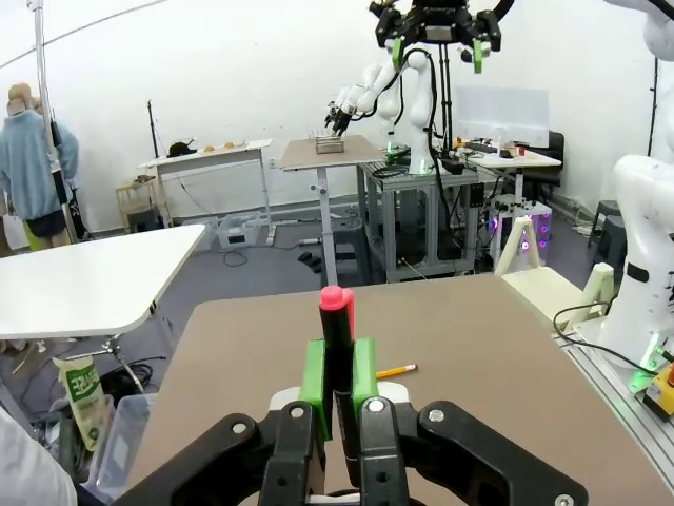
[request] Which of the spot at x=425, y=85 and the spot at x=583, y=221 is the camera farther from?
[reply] The spot at x=583, y=221 lies farther out.
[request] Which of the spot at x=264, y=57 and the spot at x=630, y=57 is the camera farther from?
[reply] The spot at x=264, y=57 lies farther out.
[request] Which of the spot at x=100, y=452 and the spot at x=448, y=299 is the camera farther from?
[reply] The spot at x=100, y=452 lies farther out.
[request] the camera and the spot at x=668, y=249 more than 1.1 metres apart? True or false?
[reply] false
